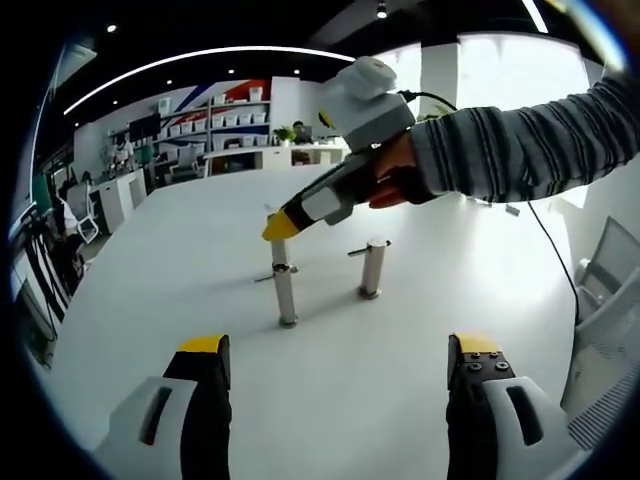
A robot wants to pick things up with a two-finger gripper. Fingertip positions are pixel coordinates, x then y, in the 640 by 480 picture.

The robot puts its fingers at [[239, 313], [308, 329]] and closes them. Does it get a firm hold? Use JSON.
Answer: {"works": false, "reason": "misses"}

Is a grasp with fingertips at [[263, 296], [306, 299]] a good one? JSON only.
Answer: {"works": true}

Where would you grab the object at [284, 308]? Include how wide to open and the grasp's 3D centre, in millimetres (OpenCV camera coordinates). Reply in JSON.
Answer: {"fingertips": [[255, 289], [317, 304]], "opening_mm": 58, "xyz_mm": [-43, 45, 175]}

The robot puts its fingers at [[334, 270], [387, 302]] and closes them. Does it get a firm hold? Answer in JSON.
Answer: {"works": false, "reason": "misses"}

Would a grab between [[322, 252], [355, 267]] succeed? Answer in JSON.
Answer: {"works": false, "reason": "misses"}

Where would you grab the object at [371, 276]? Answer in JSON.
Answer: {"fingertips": [[354, 264], [391, 271]]}

